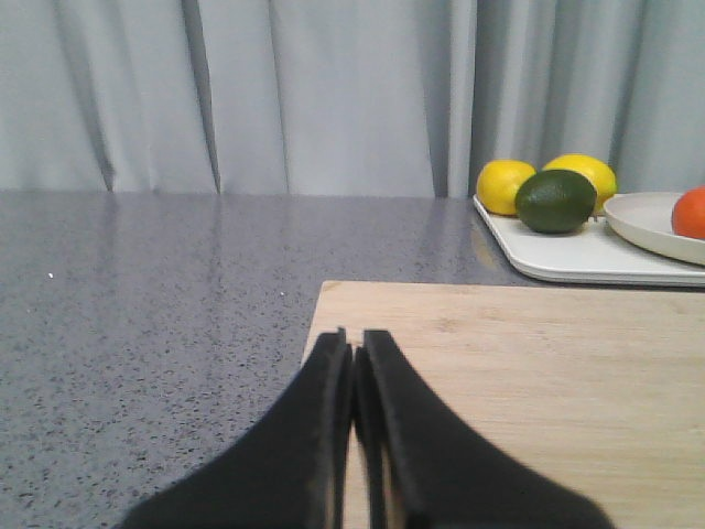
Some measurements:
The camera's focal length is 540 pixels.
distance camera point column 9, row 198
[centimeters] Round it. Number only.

66

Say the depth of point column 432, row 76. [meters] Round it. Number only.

0.66

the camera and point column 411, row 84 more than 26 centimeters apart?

Yes.

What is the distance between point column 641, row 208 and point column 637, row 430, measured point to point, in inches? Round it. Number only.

16

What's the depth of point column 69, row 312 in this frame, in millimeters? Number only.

374

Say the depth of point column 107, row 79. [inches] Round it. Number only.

26

